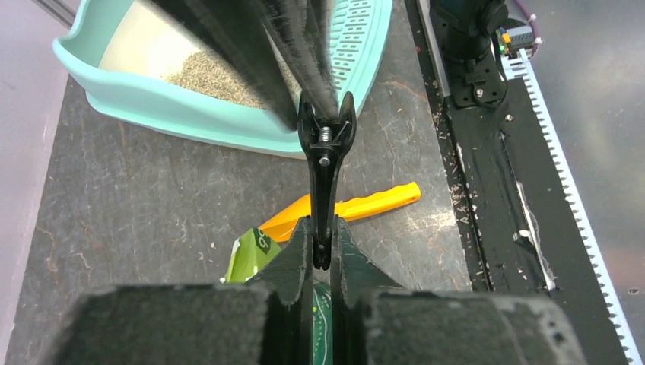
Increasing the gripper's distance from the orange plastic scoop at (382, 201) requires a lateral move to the left.
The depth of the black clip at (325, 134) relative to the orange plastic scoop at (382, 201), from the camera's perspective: closer.
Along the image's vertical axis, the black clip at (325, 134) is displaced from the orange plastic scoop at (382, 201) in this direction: up.
